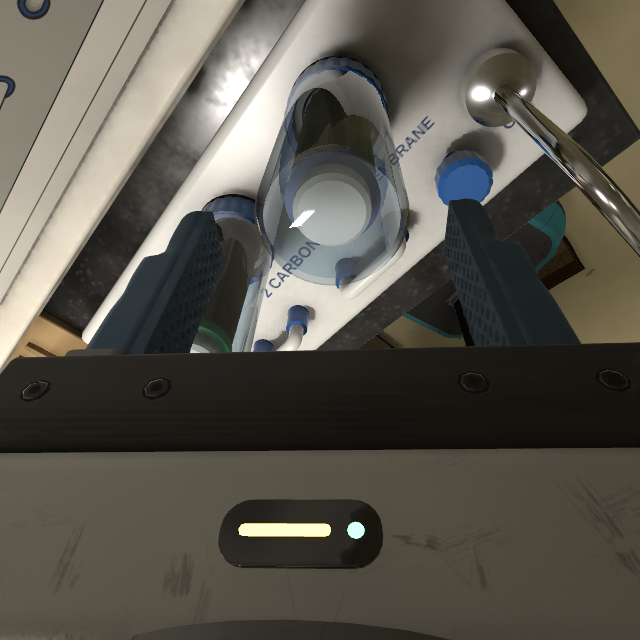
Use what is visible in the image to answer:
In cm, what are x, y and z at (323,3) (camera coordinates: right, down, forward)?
(0.2, -17.0, 24.7)

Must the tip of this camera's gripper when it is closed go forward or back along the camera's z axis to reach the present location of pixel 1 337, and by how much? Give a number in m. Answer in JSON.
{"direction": "forward", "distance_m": 0.043}

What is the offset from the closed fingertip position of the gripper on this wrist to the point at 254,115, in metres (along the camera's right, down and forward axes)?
(-0.044, -0.096, 0.124)

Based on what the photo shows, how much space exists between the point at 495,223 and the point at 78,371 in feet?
1.174

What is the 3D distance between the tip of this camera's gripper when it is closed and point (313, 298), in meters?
0.211

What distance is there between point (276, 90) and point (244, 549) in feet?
0.909

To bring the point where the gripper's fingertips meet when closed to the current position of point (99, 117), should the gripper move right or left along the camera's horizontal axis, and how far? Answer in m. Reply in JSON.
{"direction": "left", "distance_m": 0.069}

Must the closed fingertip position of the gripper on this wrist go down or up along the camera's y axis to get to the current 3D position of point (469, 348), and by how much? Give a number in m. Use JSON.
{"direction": "down", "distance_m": 0.036}

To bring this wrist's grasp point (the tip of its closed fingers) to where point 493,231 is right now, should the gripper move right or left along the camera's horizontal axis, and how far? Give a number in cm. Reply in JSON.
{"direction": "right", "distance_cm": 4.7}

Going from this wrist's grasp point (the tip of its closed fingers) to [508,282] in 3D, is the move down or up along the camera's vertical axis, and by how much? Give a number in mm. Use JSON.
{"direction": "down", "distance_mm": 22}

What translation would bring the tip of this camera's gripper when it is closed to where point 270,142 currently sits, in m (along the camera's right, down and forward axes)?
(-0.035, -0.083, 0.134)

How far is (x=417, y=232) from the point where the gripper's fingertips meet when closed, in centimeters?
18.5

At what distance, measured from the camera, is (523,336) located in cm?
9.8

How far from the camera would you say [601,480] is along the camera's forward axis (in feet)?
0.185

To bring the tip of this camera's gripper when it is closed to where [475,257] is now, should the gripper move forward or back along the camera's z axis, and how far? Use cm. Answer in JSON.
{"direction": "back", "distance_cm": 3.8}

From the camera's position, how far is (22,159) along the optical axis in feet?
0.424

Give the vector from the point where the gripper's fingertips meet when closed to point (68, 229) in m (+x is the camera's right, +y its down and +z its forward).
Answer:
(-0.095, -0.002, 0.007)

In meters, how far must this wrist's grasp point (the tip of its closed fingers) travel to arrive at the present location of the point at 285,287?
0.208

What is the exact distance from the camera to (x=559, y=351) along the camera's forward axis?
0.247ft
